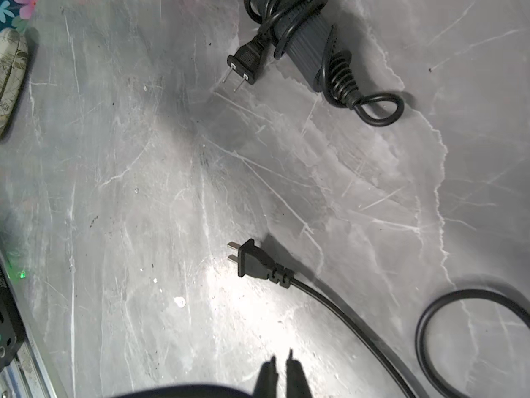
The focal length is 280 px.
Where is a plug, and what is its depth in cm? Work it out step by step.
Location: (256, 265)
Opposite edges: (228, 243), (282, 286)
Size in the image = sqrt((282 - 228)^2 + (286 - 243)^2) = 69 px
Real size: about 5.8 cm
Depth = focal length * real size / size in the image = 280 * 5.8 / 69 = 23.5 cm
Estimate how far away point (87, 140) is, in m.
0.349
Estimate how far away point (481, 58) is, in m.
0.181
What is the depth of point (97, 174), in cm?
33.4
